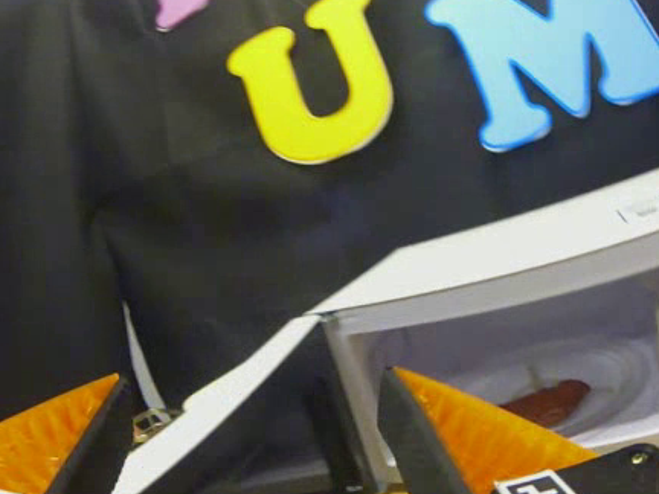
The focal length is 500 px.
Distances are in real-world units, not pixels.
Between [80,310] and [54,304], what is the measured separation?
59mm

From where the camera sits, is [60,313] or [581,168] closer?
[581,168]

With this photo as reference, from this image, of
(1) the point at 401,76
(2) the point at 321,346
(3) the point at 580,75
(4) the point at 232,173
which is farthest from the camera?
(4) the point at 232,173

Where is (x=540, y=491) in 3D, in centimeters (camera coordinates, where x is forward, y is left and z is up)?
(8.3, -4.4, -5.8)

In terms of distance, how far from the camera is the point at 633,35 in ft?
1.910

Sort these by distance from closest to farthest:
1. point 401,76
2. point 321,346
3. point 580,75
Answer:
1. point 321,346
2. point 580,75
3. point 401,76

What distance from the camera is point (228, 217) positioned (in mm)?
937

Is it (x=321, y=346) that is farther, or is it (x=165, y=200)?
(x=165, y=200)

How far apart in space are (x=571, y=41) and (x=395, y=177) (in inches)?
14.83

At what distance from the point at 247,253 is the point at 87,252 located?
1.237 ft

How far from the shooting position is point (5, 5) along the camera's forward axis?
930mm

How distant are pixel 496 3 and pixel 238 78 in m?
0.506

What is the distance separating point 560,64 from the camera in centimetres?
64.6

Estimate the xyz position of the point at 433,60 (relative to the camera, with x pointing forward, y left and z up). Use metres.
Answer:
(0.734, -0.175, 0.333)

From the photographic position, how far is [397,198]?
79.9cm

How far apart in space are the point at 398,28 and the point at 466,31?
0.382 ft

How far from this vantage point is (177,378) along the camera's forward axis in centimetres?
104.2

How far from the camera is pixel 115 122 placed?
1006 millimetres

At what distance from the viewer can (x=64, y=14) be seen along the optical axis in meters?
1.064

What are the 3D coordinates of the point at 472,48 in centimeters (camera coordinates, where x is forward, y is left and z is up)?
(70.2, -23.3, 34.4)

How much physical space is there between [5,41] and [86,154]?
399 millimetres

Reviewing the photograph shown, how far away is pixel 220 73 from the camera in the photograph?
0.911 meters

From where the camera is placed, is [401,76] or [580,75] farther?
[401,76]
